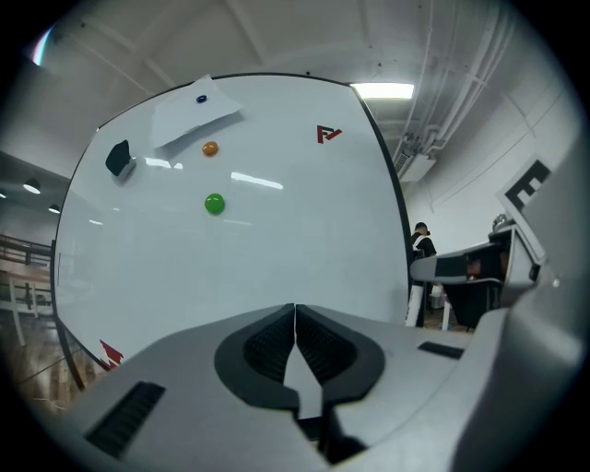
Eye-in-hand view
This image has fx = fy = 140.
<question>Could you estimate how far the spot at (296, 221) is from the camera?</question>
<answer>roughly 20.8 centimetres</answer>
<question>what is distance of the spot at (355, 147) to the camera</question>
<answer>roughly 25.8 centimetres</answer>
<question>whiteboard visible?</question>
<answer>yep</answer>
